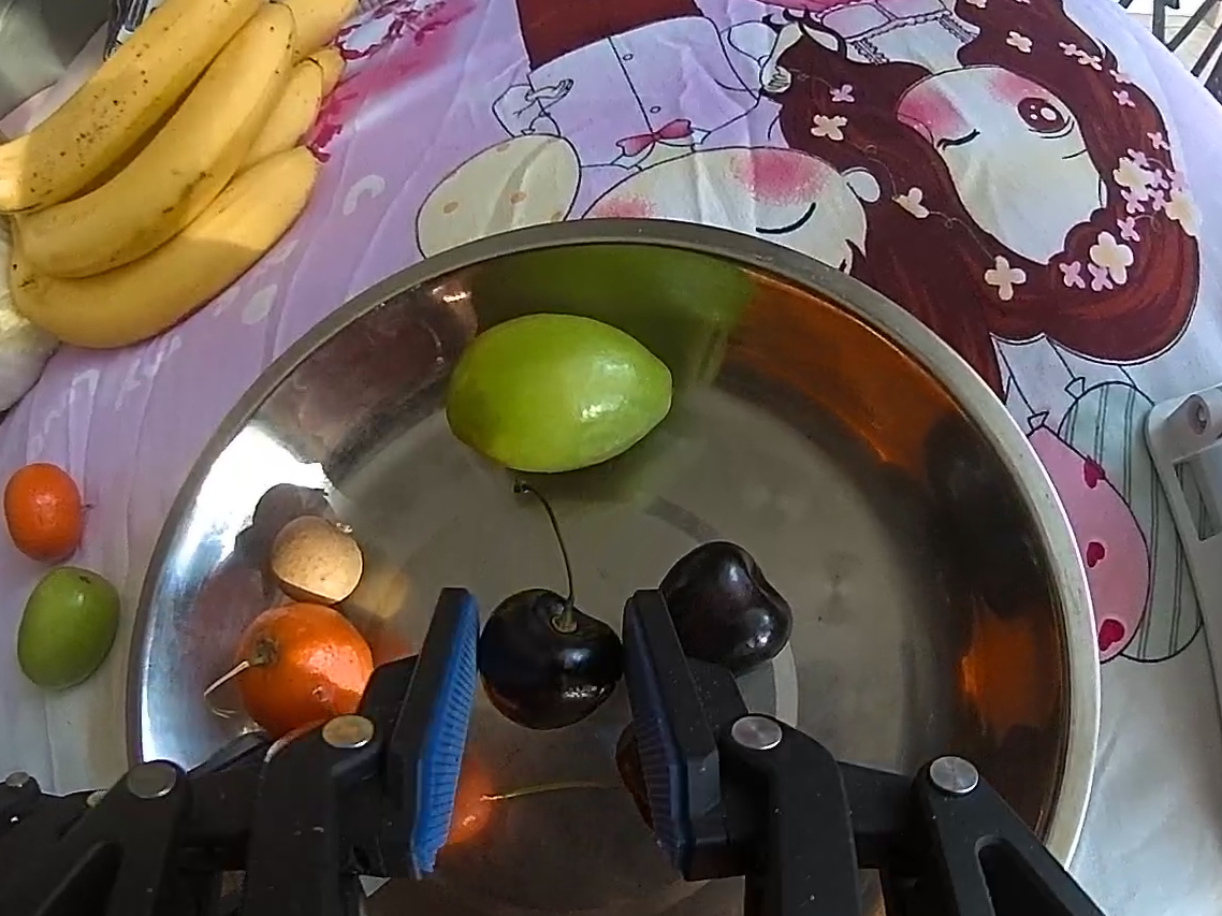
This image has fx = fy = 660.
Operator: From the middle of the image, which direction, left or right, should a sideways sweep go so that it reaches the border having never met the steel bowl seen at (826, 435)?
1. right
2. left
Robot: 2.
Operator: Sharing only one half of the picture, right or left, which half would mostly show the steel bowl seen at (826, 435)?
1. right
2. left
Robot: 1.
